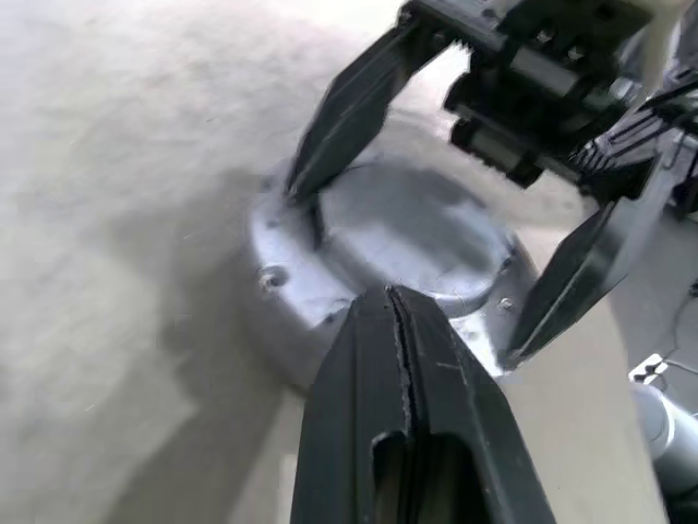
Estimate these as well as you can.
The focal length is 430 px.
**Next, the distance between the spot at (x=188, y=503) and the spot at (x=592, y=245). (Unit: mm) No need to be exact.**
That's roughly 119 mm.

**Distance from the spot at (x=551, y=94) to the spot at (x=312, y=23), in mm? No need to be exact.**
I'd say 229 mm.

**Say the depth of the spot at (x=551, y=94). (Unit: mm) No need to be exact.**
Depth: 124 mm.

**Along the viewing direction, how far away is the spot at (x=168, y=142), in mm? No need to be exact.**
Depth: 166 mm.

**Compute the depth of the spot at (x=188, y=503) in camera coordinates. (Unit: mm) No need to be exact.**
Maybe 90 mm.

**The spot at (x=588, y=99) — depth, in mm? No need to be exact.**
It's 119 mm away.

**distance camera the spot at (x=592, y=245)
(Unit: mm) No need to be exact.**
Approximately 118 mm.

